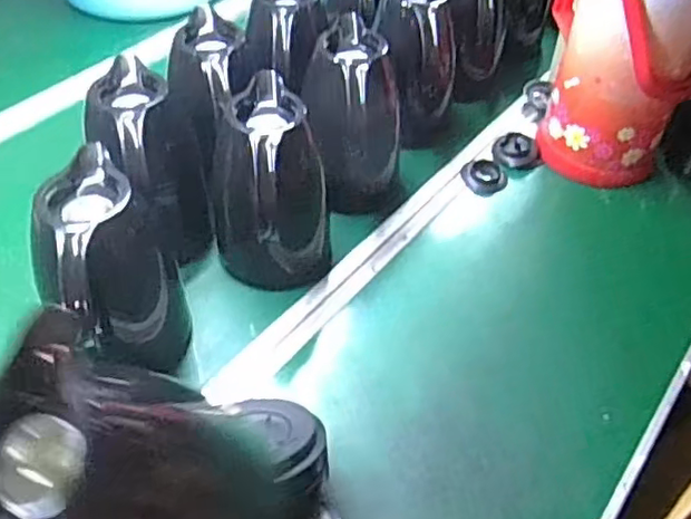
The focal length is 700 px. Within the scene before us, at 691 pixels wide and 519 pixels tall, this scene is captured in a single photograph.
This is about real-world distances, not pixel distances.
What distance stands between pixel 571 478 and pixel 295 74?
0.52 m

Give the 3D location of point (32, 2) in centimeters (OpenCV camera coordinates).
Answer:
(-52.4, -43.1, 118.4)

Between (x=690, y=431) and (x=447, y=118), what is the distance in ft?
2.10

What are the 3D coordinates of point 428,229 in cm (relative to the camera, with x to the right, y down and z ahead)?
(10.1, -3.6, 83.7)

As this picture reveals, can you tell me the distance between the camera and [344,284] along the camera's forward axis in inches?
30.65

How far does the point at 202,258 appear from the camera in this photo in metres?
0.79

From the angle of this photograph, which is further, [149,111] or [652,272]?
[652,272]

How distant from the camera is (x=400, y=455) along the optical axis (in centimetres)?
62.4

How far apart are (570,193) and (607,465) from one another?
394 mm

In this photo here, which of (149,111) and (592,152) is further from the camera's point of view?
(592,152)

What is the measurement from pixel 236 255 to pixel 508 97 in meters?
0.49

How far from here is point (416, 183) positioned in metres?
0.88

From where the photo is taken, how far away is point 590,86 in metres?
0.82

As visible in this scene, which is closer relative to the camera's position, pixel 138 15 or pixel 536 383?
pixel 536 383

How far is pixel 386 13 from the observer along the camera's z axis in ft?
2.86

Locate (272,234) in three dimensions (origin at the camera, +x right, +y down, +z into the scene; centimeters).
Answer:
(-6.7, -2.3, 65.7)

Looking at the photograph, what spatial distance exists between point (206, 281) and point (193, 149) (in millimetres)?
148

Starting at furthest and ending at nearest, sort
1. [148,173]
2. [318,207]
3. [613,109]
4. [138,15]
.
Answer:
[138,15] > [613,109] > [318,207] > [148,173]

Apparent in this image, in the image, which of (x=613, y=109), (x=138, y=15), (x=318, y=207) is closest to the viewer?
(x=318, y=207)

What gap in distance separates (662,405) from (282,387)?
1.227 feet

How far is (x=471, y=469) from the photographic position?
625 mm

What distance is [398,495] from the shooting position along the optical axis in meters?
0.60

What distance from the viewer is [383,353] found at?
0.71 m
